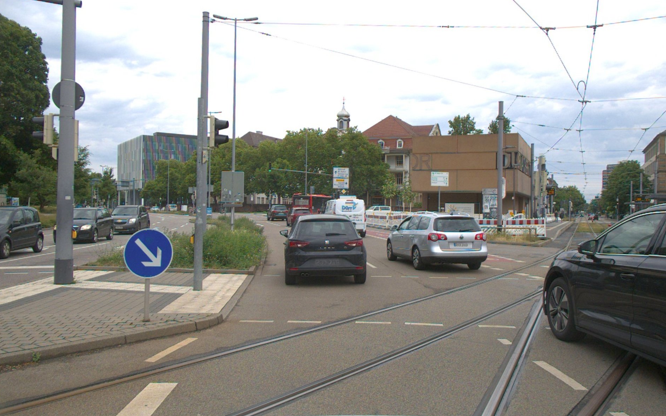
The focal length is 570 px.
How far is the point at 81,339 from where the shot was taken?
249 inches

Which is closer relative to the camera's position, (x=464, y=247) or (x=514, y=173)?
(x=464, y=247)

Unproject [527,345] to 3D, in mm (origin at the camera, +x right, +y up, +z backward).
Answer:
(2343, -1571, -6810)

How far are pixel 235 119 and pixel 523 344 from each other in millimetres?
28766

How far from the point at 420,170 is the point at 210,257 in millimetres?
37231

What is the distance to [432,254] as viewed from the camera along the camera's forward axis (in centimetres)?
1415

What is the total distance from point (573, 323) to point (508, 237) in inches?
997

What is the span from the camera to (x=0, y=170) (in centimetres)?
4727

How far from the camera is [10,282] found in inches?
473

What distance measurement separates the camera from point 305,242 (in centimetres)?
1116

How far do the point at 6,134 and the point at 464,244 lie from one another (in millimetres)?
51688

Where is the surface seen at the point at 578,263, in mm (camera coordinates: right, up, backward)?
(2847, -619, -6545)

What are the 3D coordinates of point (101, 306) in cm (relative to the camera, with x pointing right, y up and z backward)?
(-367, -148, -907)

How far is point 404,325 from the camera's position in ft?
25.4

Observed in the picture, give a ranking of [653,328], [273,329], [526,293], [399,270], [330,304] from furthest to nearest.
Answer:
1. [399,270]
2. [526,293]
3. [330,304]
4. [273,329]
5. [653,328]

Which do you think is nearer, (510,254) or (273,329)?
(273,329)

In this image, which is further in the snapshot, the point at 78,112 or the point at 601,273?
the point at 78,112

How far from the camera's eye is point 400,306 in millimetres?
9341

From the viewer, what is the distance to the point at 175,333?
691 cm

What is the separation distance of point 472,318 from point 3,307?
7132mm

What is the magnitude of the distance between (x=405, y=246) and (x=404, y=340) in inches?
364

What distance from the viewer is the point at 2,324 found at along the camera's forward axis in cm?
702

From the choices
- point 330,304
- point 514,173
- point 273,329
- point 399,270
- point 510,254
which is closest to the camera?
point 273,329
